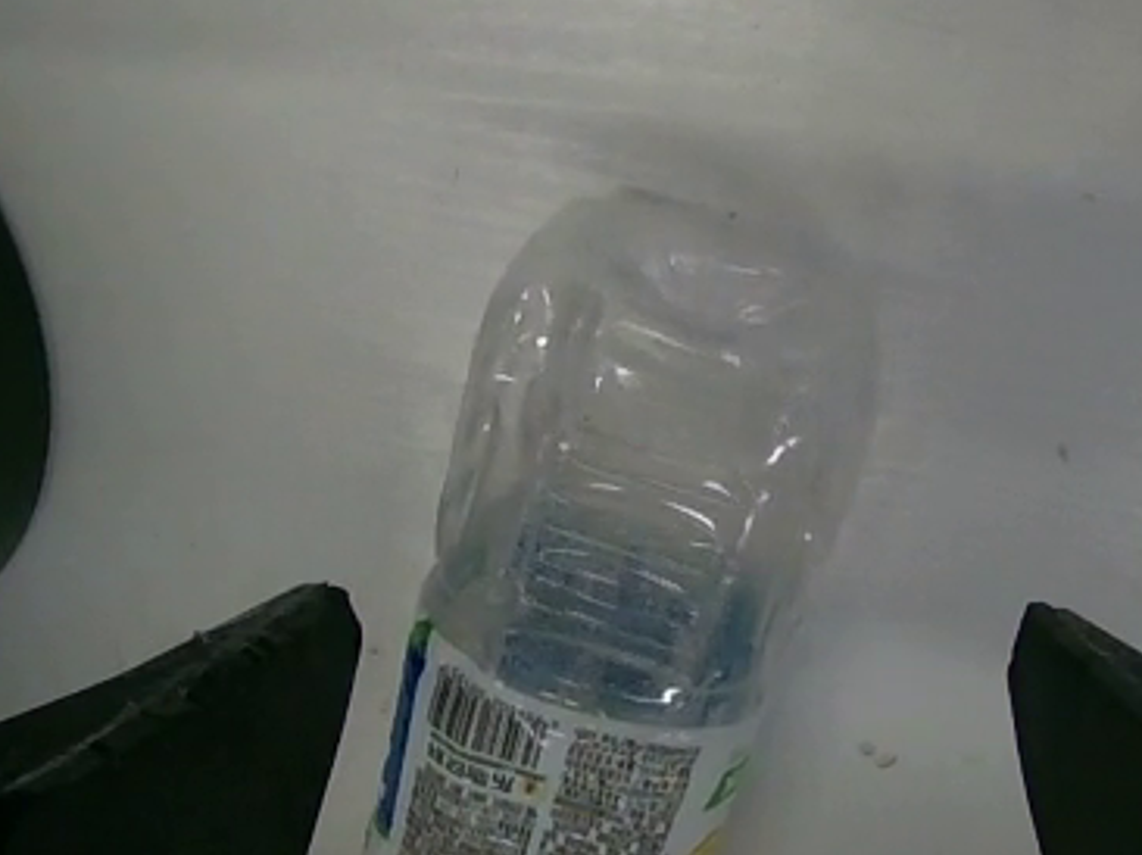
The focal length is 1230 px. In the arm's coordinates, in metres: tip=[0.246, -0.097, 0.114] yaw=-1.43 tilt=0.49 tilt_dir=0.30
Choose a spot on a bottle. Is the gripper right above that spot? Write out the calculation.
Bottle: pixel (669, 391)
Where the gripper would land: (742, 373)
Error right in the image ≈ -0.014 m
Error up in the image ≈ -0.004 m
Image right, in the arm's axes = (cos(yaw), sin(yaw)) = (cos(-1.43), sin(-1.43)) = (0.140, -0.990)
Image up, in the arm's axes = (-sin(yaw), cos(yaw)) = (0.990, 0.140)
Move = error right × image right + error up × image up = -0.014 × (0.140, -0.990) + (-0.004) × (0.990, 0.140) = (-0.006, 0.013) m
New position = tip + move = (0.246, -0.097) + (-0.006, 0.013) = (0.240, -0.084) m
Length of the move = √((-0.006)² + 0.013²) = 0.014 m
Lined up (within 0.02 m)? 0.014 < 0.02, so yes
